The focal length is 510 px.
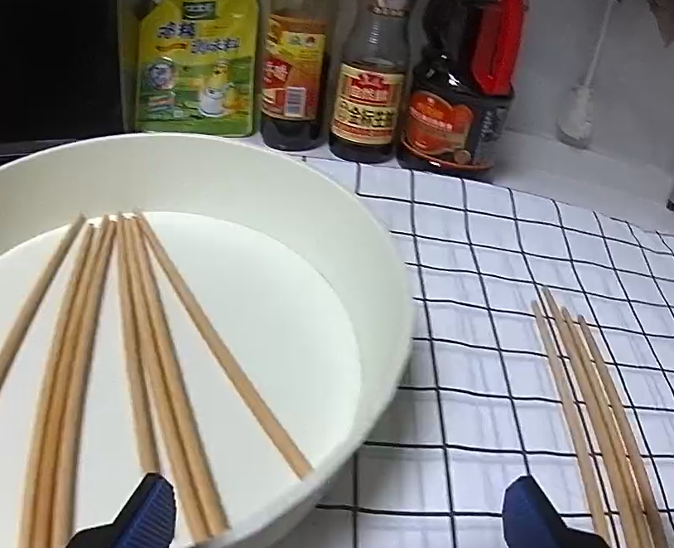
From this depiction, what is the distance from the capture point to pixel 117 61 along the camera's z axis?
428 millimetres

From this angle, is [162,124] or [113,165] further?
[162,124]

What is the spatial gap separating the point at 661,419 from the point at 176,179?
363 millimetres

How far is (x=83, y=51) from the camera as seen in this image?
0.419 metres

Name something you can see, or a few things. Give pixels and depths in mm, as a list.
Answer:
- yellow-green pouch (196, 58): 480 mm
- cream basin (378, 254): 248 mm

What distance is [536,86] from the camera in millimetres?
511

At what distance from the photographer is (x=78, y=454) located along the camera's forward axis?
0.188 m

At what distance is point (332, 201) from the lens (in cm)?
28.3

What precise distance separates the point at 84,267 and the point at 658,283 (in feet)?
1.522

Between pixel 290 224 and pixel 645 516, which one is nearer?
pixel 645 516

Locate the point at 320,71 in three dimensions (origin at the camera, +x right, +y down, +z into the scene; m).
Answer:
(-0.015, -0.192, 0.454)

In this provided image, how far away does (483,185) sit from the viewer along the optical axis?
1.450 ft

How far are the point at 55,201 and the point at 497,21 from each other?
37.7 centimetres

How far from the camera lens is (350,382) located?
24.3 cm

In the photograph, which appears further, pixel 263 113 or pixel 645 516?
pixel 263 113

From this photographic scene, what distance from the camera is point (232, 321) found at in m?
0.267

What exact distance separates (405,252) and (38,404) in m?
0.270

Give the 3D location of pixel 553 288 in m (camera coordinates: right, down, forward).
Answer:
(0.169, 0.007, 0.373)
